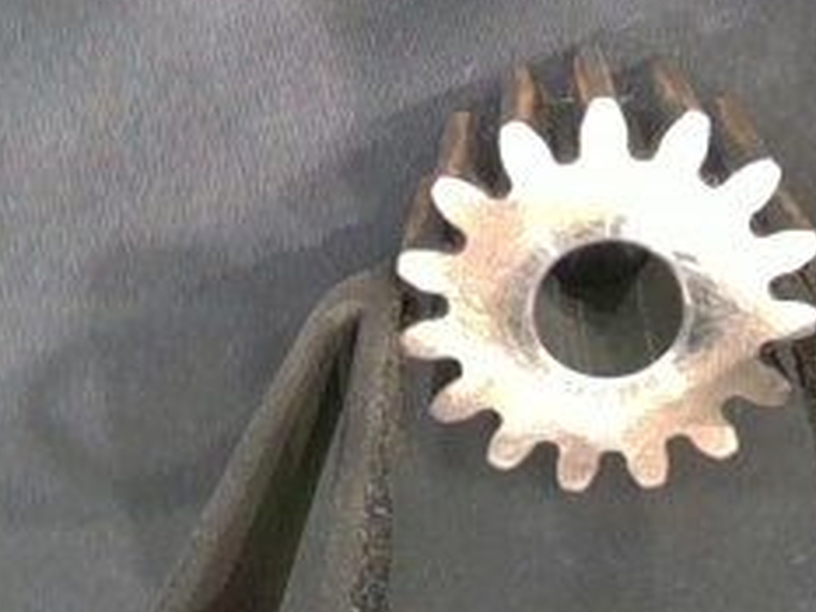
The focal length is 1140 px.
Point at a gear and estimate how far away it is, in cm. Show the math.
Position in the image: (611, 197)
Edges: (436, 293), (772, 293)
Size in pixels = 772 − 436 = 336 px
Actual size ≈ 3.3 cm
Distance = focal length × actual size ÷ size in pixels = 1140 × 3.3 ÷ 336 = 11.2 cm
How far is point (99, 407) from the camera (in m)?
0.146
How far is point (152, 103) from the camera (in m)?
0.128
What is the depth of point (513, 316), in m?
0.115
